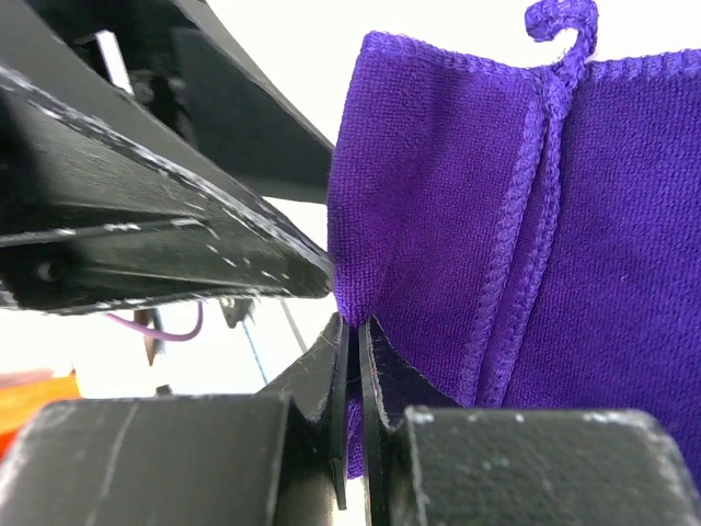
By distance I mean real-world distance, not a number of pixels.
- spatial distance point (271, 150) to point (613, 487): 0.131 m.
- point (266, 435) camera distance: 0.032 m.
- which farther point (256, 68) vs point (175, 387): Point (175, 387).
- point (204, 330) to point (309, 295) straight line: 0.428 m.
- point (309, 295) compared to point (204, 330), nearer: Point (309, 295).
- camera depth of point (271, 150): 0.140 m.
- point (613, 487) camera depth: 0.030 m.
